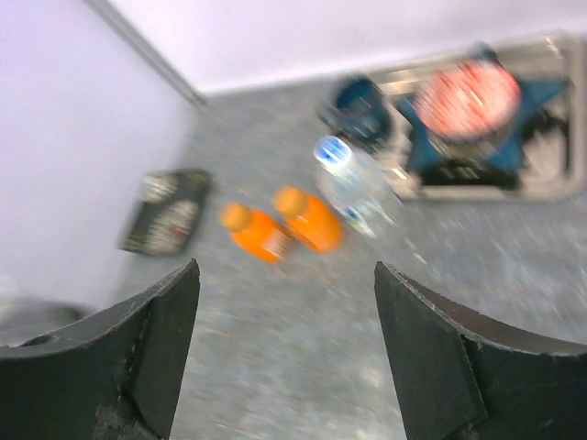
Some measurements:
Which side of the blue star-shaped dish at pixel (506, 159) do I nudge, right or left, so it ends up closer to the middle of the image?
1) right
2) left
1
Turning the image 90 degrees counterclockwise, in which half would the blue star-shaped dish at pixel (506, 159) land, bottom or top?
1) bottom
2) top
2
